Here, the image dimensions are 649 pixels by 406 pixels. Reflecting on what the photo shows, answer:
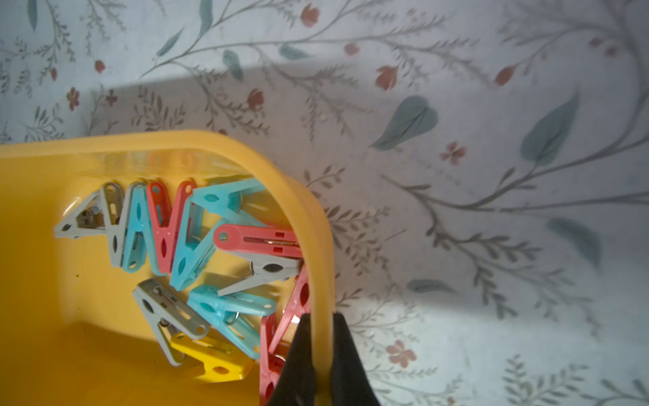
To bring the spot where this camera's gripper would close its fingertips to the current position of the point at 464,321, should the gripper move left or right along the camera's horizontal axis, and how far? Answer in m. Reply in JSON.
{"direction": "right", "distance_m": 0.072}

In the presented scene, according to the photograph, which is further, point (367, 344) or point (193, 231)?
point (193, 231)

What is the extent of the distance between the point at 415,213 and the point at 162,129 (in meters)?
0.177

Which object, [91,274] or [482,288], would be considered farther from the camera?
[91,274]

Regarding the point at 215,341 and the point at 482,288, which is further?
the point at 215,341

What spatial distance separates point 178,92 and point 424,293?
7.69 inches

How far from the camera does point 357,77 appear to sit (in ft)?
0.407

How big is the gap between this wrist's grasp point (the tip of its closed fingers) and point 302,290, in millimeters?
36

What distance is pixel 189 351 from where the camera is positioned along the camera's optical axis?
15.1 cm

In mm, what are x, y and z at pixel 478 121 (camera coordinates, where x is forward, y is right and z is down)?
(110, 76, -35)

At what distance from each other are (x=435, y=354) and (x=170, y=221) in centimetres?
17.3

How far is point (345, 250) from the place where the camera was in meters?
0.131

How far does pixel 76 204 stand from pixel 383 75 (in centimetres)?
24.7

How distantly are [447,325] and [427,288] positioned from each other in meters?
0.020

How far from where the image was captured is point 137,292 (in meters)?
0.161

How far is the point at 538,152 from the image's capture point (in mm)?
104

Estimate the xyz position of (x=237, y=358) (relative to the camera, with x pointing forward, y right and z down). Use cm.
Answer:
(14.5, -5.4, 9.5)

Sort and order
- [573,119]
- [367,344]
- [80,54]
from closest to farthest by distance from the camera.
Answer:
1. [573,119]
2. [367,344]
3. [80,54]

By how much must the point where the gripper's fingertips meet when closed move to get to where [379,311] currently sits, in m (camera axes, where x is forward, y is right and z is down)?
(0.032, 0.031, 0.008)

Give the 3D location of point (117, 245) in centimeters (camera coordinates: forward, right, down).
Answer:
(16.3, -14.7, 3.1)

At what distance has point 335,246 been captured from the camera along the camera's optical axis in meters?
0.132

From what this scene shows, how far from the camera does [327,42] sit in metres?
0.127

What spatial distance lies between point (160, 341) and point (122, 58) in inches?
7.67

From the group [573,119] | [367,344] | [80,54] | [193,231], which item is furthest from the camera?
[80,54]

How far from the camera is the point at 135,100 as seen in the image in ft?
0.551

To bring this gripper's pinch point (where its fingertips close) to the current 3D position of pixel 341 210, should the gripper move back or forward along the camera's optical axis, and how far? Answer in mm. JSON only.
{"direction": "forward", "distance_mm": 35}

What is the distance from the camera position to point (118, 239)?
0.158 meters
